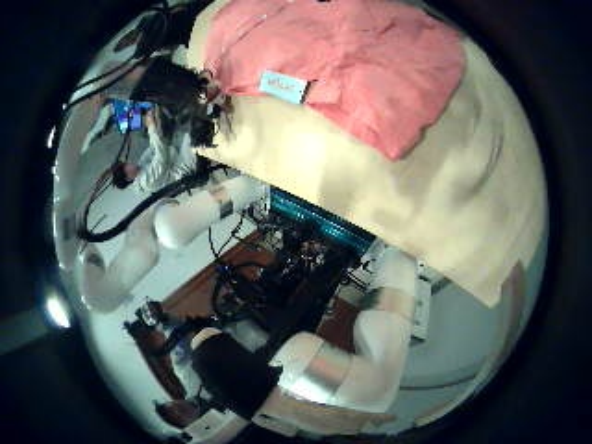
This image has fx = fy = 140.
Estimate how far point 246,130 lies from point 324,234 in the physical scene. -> roughly 342 millimetres
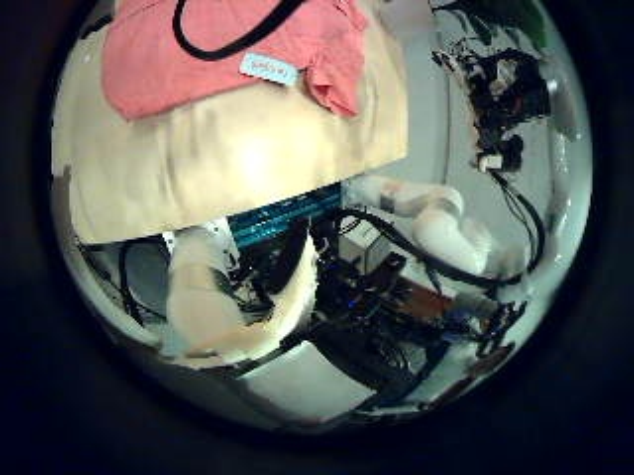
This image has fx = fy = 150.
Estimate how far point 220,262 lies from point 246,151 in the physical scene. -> roughly 182 millimetres
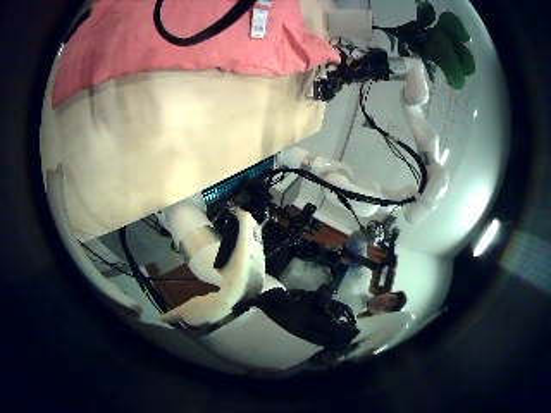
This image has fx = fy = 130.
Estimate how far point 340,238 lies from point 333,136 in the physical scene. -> roughly 1257 millimetres
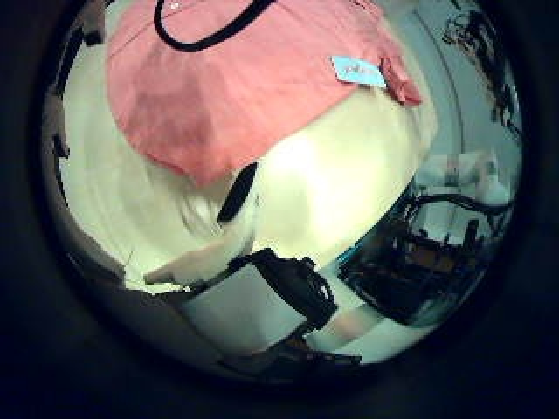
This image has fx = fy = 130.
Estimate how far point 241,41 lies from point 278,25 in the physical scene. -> roughly 56 millimetres
